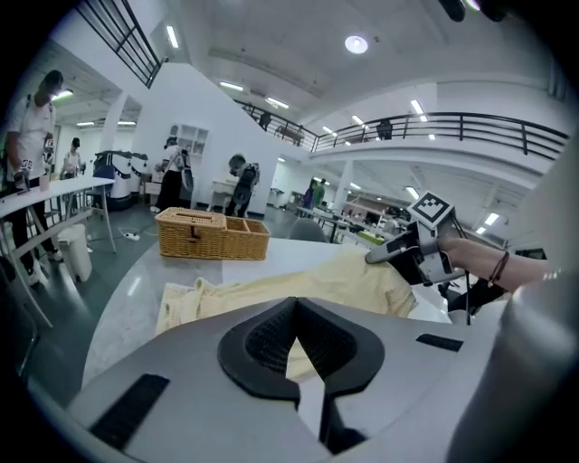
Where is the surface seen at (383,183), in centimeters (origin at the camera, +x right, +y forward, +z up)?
(353.2, 470.8, 187.3)

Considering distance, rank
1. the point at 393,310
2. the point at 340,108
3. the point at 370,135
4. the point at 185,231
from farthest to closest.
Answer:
the point at 340,108 > the point at 370,135 > the point at 185,231 > the point at 393,310

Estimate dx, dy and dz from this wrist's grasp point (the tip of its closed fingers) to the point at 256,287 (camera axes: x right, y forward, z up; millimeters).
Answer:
(-82, 145, -60)

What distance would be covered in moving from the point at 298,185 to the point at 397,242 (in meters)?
6.895

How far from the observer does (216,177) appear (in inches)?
121.12

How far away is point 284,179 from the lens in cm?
631.9

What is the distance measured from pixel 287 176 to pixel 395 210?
5023 mm

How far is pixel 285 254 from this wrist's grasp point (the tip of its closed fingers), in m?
0.408

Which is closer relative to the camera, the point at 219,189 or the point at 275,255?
the point at 275,255

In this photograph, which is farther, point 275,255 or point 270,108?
point 270,108

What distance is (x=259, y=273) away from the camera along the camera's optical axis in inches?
14.13

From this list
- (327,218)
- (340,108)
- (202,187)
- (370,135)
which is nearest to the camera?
(327,218)

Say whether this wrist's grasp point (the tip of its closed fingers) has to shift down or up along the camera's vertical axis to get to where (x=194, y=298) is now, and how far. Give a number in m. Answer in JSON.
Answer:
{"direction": "down", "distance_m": 0.054}

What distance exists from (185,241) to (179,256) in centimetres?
4.8

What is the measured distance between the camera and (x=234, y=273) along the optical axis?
324 millimetres

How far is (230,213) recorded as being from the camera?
10.519 ft

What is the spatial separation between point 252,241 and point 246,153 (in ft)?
12.180

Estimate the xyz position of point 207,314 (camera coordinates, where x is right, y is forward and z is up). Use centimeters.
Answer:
(-13.2, 17.0, -12.9)

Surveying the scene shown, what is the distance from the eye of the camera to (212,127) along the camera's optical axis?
2.547 metres

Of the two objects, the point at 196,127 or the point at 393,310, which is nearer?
the point at 393,310

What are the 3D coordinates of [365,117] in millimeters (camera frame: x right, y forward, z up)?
(3300, 4768, 5204)

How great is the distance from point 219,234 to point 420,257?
0.454m

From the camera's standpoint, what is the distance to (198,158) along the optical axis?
2.656 m

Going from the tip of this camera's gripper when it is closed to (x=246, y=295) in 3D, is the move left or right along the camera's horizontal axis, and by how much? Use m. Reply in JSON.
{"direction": "left", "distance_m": 0.096}

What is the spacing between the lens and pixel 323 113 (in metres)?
5.266

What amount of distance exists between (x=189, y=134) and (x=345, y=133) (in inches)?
185.97

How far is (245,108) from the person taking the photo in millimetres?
4075
